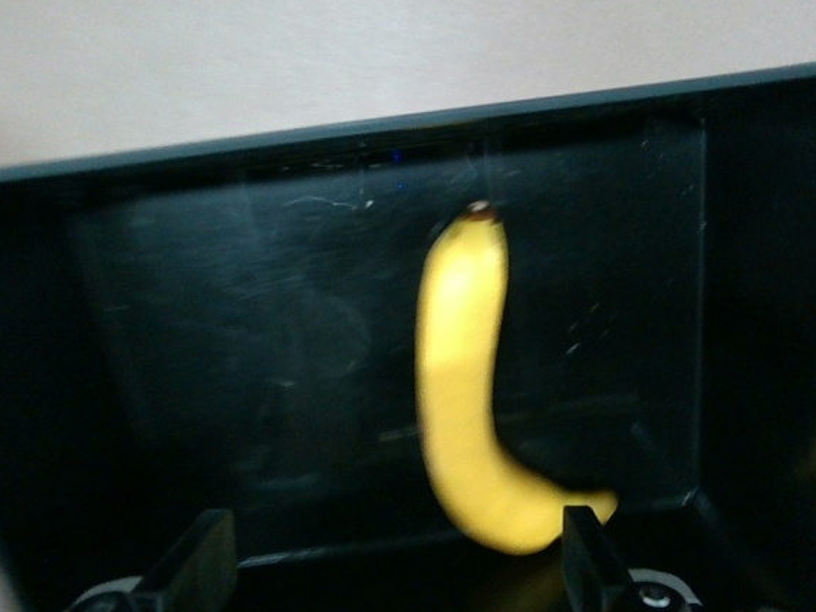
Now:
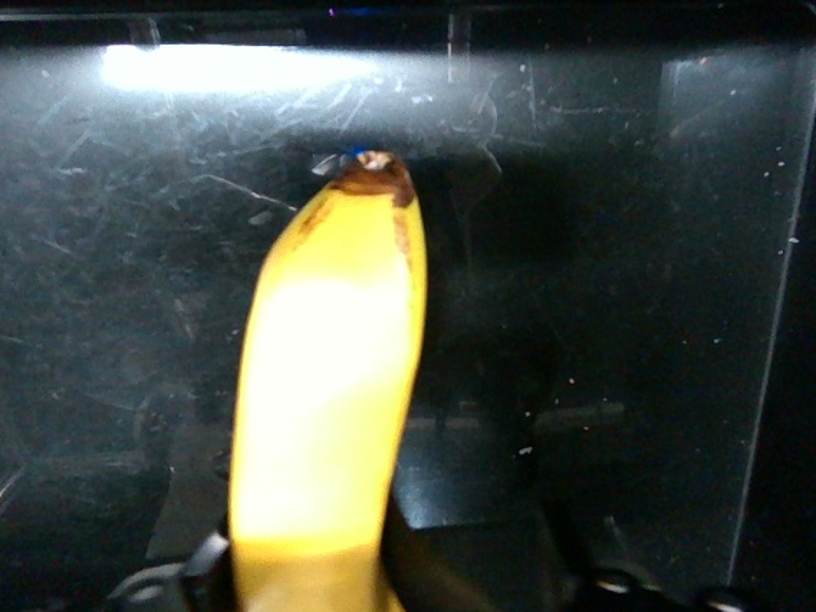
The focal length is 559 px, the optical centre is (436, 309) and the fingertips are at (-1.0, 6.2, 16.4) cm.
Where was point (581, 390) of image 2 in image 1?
[600, 312]
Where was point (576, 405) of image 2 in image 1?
[598, 322]
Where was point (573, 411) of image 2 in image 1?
[597, 325]
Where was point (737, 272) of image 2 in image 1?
[677, 242]
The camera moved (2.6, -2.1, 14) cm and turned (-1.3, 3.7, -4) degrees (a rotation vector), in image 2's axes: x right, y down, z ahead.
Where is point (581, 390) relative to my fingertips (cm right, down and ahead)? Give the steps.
In image 1: (600, 312)
Lens distortion: small
With the camera's turn undone = (600, 312) rotated by (1.3, -3.7, 4) degrees = (561, 309)
Disparity in y = 309 - 390 = -81 px
Pixels from centre = 309 - 309 = 0 px
Depth = (focal length * move down - pixels from centre * move ahead) / disparity = (559 * (-2.1) - 0 * 14) / (-81) = (-1173.9 - 0) / (-81) = -1173.9 / (-81) = 14.5 cm
Right of the camera = (x - centre x) * depth / focal length = (581 - 436) * 14.5 / 559 = 3.8 cm
Down from the camera = (y - centre y) * depth / focal length = (390 - 309) * 14.5 / 559 = 2.1 cm
From the fingertips = (right, down, depth) - fingertips = (3.8, 2.1, 14.5) - (-1.0, 6.2, 16.4) = (4.8, -4.1, -1.9) cm
Between the fingers? no
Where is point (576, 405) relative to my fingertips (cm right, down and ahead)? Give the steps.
In image 1: (598, 322)
Lens distortion: small
With the camera's turn undone = (598, 322) rotated by (1.3, -3.7, 4) degrees = (559, 319)
Disparity in y = 319 - 405 = -86 px
Pixels from centre = 319 - 309 = 10 px
Depth = (focal length * move down - pixels from centre * move ahead) / disparity = (559 * (-2.1) - 10 * 14) / (-86) = (-1173.9 - 140) / (-86) = -1313.9 / (-86) = 15.3 cm
Right of the camera = (x - centre x) * depth / focal length = (576 - 436) * 15.3 / 559 = 3.8 cm
Down from the camera = (y - centre y) * depth / focal length = (405 - 309) * 15.3 / 559 = 2.6 cm
From the fingertips = (right, down, depth) - fingertips = (3.8, 2.6, 15.3) - (-1.0, 6.2, 16.4) = (4.8, -3.6, -1.1) cm
Between the fingers? no
